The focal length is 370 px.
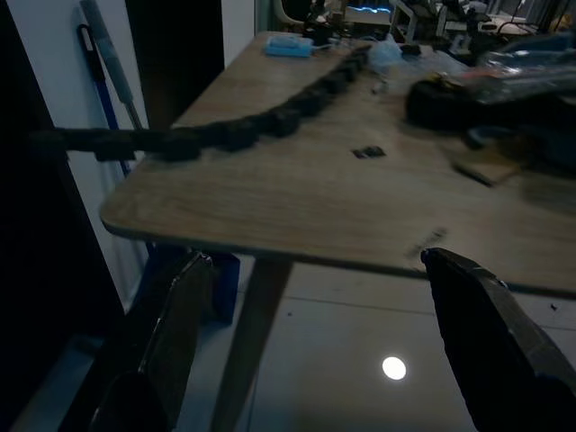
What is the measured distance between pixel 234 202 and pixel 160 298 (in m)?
0.202

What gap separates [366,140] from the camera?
38.6 centimetres

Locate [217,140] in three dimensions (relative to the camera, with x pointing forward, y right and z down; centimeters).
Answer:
(35.3, -7.1, -7.2)

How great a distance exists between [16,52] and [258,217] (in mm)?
581

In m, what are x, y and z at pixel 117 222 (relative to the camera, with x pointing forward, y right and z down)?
(0.252, -0.120, 0.005)

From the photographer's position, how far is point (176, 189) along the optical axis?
0.290 metres

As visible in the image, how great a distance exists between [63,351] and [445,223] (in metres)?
1.117

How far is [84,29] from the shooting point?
0.733 m

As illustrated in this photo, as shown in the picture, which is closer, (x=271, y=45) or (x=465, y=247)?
(x=465, y=247)

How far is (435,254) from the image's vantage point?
10.0 centimetres

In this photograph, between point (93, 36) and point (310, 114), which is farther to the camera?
point (93, 36)

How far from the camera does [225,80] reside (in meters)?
0.538

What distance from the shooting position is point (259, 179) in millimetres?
307

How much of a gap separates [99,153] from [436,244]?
29.6 centimetres

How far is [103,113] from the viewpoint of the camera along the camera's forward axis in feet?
2.849

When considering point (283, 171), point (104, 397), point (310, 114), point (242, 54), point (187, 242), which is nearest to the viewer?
point (104, 397)

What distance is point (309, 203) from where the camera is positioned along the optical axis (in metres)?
0.282

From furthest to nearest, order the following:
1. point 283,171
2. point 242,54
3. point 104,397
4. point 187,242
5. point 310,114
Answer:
point 242,54 → point 310,114 → point 283,171 → point 187,242 → point 104,397

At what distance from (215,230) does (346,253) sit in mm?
89

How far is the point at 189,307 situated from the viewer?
8.8cm

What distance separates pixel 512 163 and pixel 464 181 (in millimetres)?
71

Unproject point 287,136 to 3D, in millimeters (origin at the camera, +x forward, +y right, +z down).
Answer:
(385, -4, -83)

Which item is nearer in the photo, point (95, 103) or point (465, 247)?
point (465, 247)
